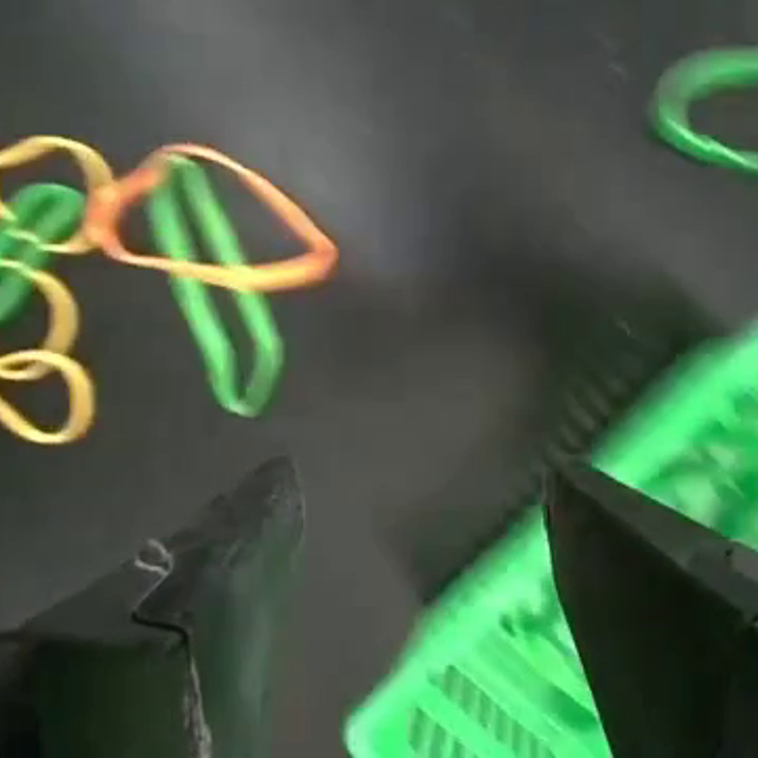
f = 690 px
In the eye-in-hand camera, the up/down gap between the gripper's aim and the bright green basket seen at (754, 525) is 0.06 metres down.
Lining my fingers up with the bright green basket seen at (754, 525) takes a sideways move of 0.10 metres to the right.
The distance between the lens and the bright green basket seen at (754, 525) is 0.20 metres.
